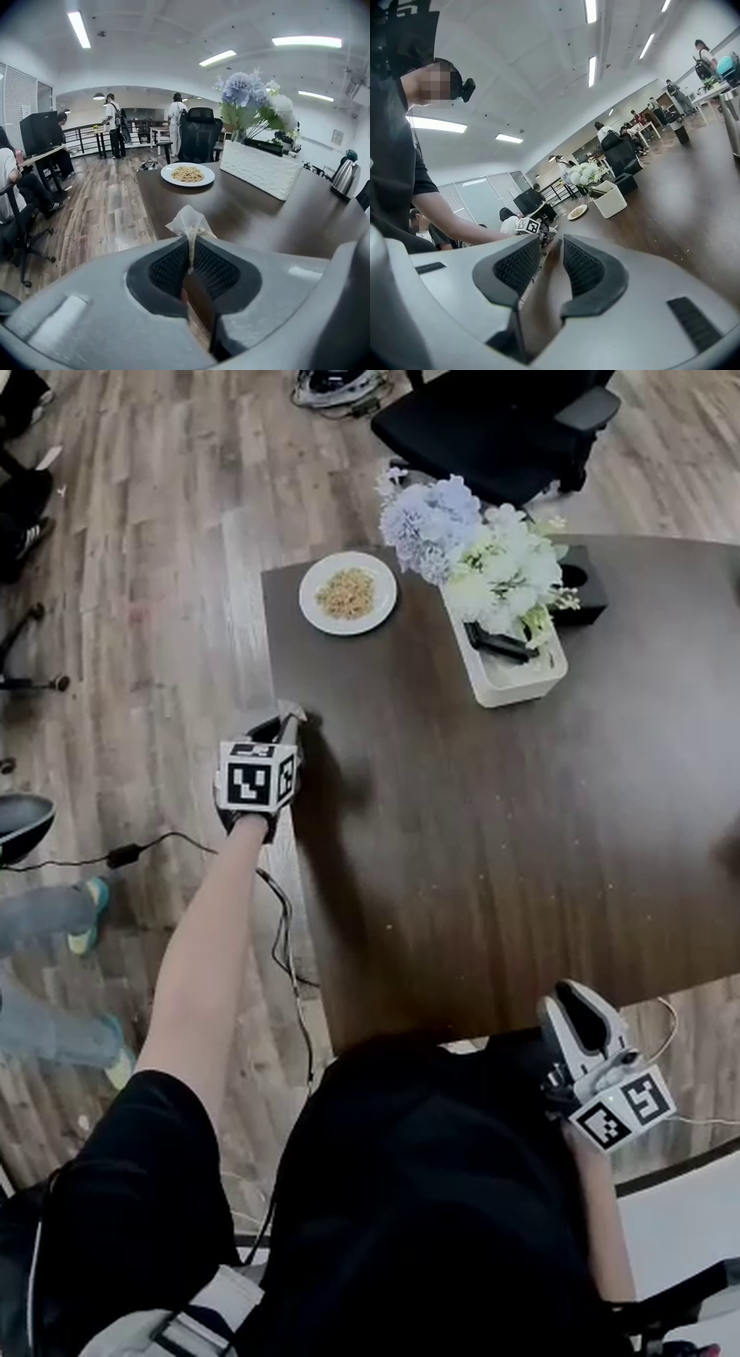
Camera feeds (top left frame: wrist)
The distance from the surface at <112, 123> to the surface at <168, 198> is 10 ft.
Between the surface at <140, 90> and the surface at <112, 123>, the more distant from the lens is the surface at <140, 90>.
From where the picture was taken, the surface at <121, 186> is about 5 ft away.
